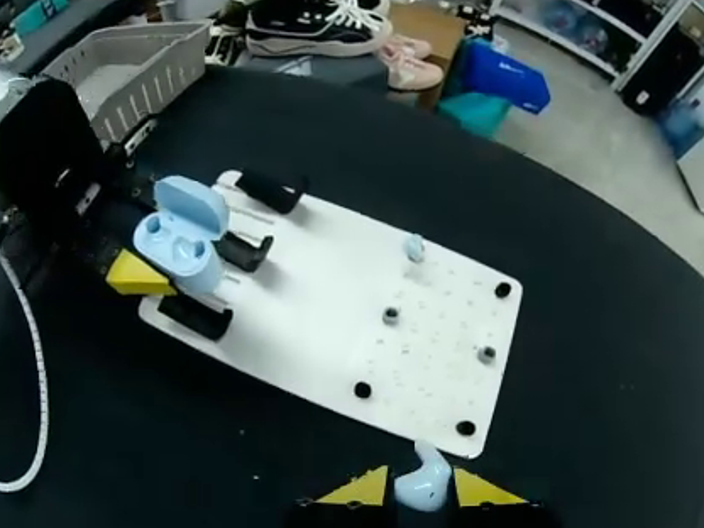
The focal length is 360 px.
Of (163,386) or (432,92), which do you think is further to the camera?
(432,92)

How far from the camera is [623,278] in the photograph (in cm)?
31.4

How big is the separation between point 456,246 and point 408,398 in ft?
0.47

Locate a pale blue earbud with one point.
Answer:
(422, 476)

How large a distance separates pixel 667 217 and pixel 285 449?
2.25m

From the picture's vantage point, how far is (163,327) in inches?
10.23

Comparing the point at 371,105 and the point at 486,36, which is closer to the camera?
the point at 371,105

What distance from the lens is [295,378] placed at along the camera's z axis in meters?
0.25

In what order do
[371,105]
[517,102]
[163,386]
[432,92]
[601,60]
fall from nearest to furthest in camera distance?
[163,386], [371,105], [432,92], [517,102], [601,60]

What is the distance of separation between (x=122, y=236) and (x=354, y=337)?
6.94 inches

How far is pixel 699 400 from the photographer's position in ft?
0.81

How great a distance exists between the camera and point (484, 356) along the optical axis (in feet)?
0.82

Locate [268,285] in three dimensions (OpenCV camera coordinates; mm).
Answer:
(-67, 15, 279)

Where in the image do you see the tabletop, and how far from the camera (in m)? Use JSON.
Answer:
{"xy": [214, 469], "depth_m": 0.220}

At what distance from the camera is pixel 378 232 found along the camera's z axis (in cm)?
30.5

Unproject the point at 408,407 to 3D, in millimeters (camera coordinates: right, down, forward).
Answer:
(39, 103, 239)

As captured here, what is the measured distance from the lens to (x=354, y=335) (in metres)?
0.26

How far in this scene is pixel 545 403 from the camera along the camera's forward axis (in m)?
0.25

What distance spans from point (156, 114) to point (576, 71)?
2.89 m
